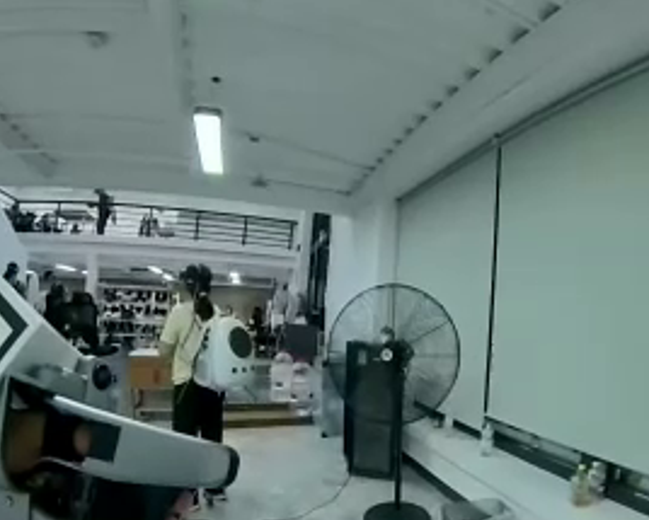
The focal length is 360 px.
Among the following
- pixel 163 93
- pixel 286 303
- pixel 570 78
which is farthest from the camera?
pixel 286 303

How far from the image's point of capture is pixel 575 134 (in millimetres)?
1676

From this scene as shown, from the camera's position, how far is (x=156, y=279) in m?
5.938

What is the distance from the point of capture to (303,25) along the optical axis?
2.222 metres

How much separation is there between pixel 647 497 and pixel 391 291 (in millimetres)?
1737

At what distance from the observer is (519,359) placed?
6.091 ft

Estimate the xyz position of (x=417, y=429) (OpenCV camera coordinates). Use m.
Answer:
(0.687, 1.338, 2.643)

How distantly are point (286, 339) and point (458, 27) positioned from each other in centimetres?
408.4

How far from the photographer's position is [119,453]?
18.2cm

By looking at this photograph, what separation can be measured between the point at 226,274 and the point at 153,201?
1595mm

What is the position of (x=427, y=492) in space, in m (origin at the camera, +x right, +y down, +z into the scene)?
(0.640, 1.623, 2.173)

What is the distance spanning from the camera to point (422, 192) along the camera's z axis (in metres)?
3.532

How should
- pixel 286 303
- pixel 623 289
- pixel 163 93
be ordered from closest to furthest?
pixel 623 289, pixel 163 93, pixel 286 303

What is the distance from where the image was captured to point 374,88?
2.742 meters

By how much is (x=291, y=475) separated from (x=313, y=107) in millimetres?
2926

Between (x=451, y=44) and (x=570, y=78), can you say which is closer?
(x=570, y=78)

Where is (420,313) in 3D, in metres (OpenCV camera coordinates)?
(0.506, 0.281, 1.935)

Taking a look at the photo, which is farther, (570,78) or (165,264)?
(165,264)

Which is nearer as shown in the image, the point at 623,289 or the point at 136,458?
the point at 136,458

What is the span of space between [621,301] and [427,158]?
205.7 centimetres

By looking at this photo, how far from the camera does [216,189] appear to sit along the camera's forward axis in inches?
178.42

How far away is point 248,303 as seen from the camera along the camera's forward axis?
617.8 centimetres

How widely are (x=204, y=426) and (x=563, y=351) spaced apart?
7.178ft
